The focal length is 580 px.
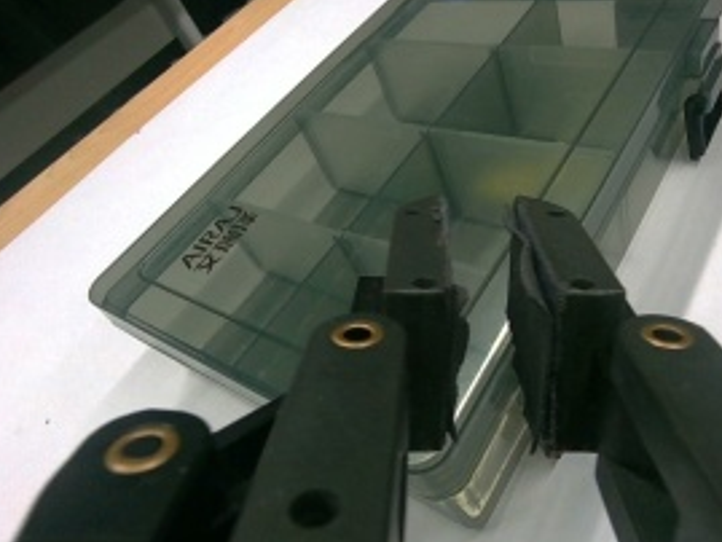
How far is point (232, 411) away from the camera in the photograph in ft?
0.653

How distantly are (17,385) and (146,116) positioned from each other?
24.2 centimetres

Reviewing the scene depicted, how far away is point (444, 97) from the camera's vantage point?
240 mm

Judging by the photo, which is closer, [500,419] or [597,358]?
[597,358]

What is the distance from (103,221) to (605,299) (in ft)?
0.949

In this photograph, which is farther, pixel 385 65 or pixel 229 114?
pixel 229 114

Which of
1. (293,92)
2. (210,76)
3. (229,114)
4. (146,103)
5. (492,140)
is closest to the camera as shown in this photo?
(492,140)

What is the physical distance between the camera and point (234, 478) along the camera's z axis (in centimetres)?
7.3

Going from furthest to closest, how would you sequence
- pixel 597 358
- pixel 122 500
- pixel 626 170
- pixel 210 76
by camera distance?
pixel 210 76, pixel 626 170, pixel 597 358, pixel 122 500

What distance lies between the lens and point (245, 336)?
0.160 m

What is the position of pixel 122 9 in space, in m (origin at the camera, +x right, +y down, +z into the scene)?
(-0.642, -0.715, 1.682)

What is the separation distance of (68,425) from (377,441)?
20.1 cm

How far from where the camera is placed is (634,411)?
6.9 centimetres

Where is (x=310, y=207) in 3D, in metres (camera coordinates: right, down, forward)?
(-0.020, -0.026, 0.245)

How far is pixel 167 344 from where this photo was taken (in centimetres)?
17.2

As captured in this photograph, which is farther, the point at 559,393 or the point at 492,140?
the point at 492,140

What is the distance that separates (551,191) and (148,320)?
0.123 metres

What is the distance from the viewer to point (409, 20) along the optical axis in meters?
0.256

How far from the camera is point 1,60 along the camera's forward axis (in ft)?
5.411

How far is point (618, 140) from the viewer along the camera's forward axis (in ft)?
0.492

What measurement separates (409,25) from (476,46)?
55 millimetres

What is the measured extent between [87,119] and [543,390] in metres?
1.861

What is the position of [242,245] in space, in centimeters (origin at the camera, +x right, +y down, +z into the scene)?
(-3.7, -0.8, 19.4)
